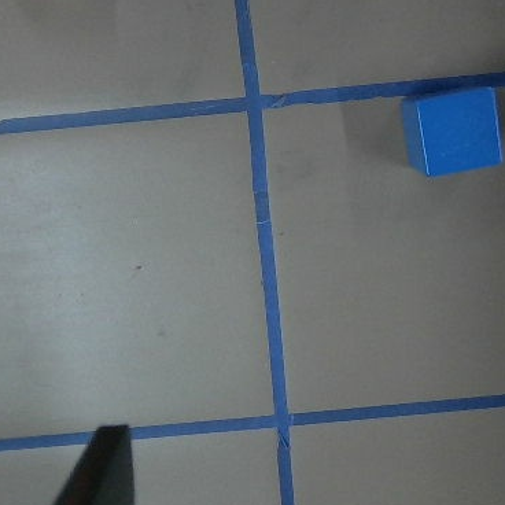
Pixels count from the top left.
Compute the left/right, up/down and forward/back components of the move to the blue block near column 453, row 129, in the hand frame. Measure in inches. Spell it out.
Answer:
four inches to the right, then three inches up, then ten inches forward
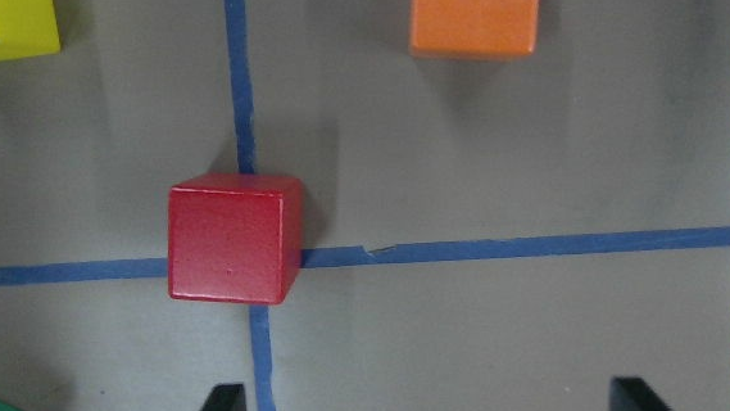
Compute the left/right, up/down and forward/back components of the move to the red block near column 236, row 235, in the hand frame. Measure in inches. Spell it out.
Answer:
three inches to the left, then one inch up, then four inches forward
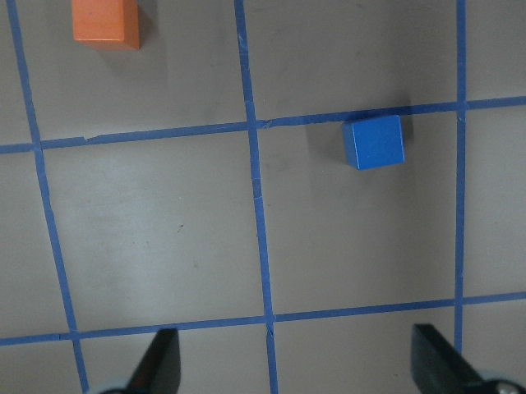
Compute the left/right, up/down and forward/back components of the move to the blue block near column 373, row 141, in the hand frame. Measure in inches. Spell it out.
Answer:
four inches to the right, then three inches up, then nine inches forward
